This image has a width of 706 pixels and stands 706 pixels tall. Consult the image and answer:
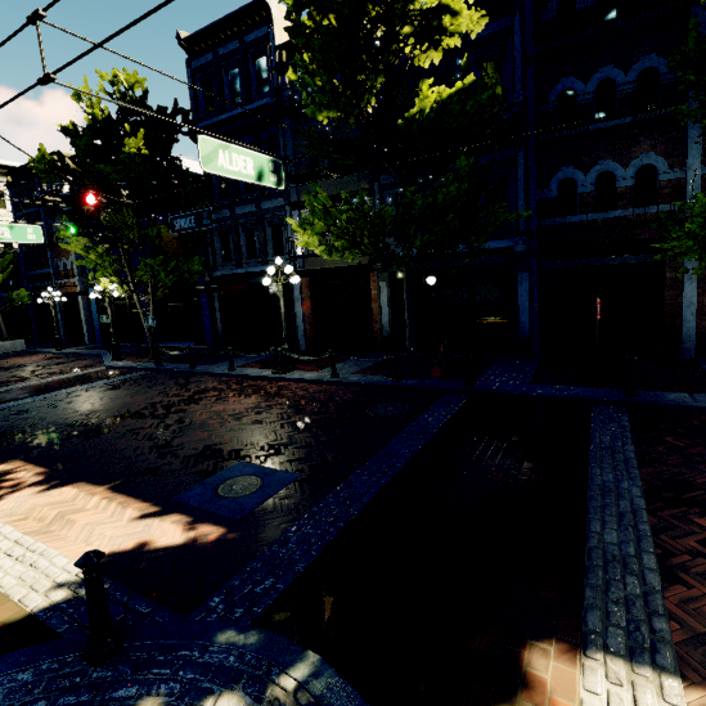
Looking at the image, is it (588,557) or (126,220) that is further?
(126,220)

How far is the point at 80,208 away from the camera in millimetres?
8763

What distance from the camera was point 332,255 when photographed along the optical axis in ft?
34.7

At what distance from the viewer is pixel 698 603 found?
3540 mm

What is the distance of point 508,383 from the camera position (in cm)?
1011

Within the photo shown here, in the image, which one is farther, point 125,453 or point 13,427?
point 13,427

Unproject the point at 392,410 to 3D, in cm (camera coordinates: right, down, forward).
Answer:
(89, 127, 919)

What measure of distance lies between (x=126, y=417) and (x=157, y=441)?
2511 millimetres

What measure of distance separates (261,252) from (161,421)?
1051 cm

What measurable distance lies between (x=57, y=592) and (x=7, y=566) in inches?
40.6

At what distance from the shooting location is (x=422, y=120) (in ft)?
27.1

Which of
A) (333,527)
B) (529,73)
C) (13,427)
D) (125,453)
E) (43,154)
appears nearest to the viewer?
(333,527)

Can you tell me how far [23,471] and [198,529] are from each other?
4.53 m

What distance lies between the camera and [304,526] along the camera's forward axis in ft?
16.8

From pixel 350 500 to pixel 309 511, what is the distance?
56 centimetres

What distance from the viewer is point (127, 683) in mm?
3262

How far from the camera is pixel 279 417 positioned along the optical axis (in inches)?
370

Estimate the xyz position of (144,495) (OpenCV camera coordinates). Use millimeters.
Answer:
(-3080, 2101, 6270)

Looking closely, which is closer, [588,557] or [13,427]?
[588,557]

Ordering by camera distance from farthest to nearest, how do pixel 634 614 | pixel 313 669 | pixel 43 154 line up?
pixel 43 154
pixel 634 614
pixel 313 669

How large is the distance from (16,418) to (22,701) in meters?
10.1

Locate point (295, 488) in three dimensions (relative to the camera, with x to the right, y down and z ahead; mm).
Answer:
(-837, 1956, 6118)

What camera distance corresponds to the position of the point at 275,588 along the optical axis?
163 inches
